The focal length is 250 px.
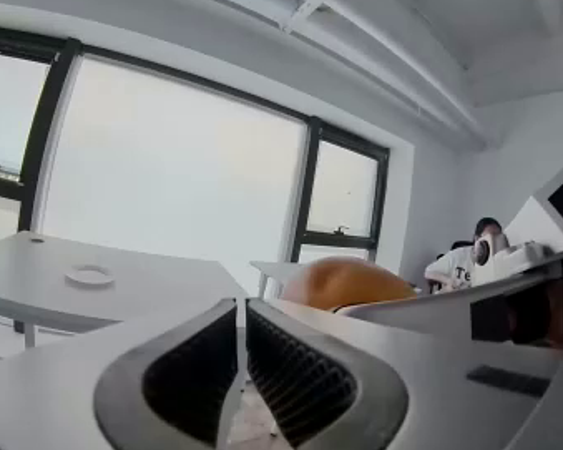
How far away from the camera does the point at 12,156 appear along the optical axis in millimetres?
844

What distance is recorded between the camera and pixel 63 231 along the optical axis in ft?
3.522

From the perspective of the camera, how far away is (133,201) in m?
1.244

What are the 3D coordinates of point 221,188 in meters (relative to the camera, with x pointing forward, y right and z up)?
(1.499, -0.367, 0.220)

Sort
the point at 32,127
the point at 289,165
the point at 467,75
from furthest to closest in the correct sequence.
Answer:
1. the point at 467,75
2. the point at 289,165
3. the point at 32,127

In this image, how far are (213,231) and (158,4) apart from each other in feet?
4.313

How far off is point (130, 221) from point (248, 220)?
0.727 m

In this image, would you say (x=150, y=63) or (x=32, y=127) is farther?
(x=150, y=63)

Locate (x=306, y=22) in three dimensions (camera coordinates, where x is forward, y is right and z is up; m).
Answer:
(0.961, 0.150, 0.956)

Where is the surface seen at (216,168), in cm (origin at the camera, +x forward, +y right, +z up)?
(146.0, -39.3, 33.9)

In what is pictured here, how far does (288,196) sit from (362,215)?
77.9 centimetres

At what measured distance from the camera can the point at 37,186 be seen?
0.910 m

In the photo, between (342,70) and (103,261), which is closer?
(103,261)

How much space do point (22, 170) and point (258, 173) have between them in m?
1.374

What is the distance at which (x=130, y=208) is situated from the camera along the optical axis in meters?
1.241

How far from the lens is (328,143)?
185.6 centimetres

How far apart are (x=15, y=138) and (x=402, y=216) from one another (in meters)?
2.704

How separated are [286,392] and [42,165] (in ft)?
4.889

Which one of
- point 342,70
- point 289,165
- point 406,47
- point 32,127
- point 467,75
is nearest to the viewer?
point 32,127

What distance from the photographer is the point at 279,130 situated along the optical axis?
164.5 centimetres

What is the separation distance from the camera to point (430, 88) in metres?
1.510

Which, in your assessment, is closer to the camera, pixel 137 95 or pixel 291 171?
pixel 137 95

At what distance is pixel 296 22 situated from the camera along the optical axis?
943 mm
